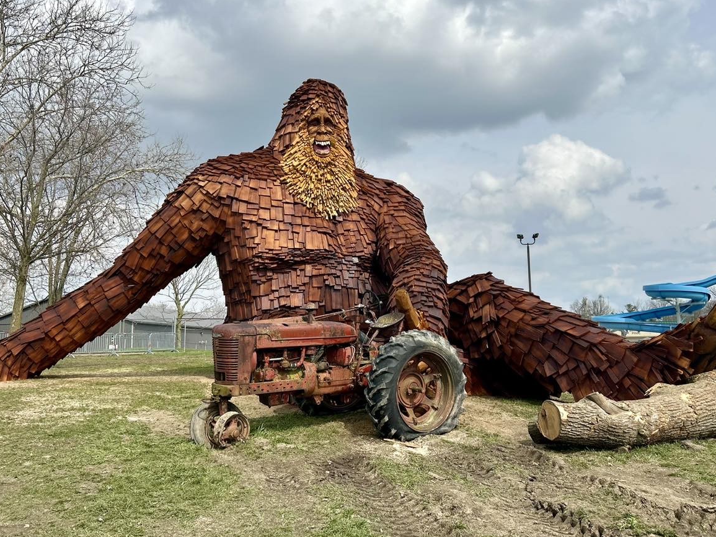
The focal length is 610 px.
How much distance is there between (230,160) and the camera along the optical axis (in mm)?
7425

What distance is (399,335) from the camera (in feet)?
17.5

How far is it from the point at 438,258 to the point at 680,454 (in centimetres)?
319

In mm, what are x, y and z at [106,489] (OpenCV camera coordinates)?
(-1534, 1349, 3769)

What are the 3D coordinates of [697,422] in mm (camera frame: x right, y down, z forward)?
(2878, 1303, 5165)

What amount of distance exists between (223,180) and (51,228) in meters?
10.1

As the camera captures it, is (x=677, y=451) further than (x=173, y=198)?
No

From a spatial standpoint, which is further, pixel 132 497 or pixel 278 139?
pixel 278 139

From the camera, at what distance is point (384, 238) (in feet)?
24.6

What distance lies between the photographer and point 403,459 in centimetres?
464

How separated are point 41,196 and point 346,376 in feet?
40.8

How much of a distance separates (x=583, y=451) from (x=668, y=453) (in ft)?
2.13

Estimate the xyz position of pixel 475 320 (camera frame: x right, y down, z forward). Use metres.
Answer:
(1.40, 0.61, 7.26)

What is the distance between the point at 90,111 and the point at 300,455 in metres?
13.7

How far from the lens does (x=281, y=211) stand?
7.09 meters

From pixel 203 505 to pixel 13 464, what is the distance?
69.3 inches

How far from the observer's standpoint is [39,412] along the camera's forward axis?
20.2ft

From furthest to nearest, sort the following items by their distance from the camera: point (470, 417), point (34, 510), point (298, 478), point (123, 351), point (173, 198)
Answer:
point (123, 351) → point (173, 198) → point (470, 417) → point (298, 478) → point (34, 510)

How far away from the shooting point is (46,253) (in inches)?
603

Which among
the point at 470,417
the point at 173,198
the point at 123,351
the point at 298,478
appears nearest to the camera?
the point at 298,478

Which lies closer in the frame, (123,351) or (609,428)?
(609,428)

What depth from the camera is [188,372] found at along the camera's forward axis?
420 inches

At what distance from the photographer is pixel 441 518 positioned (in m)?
3.39
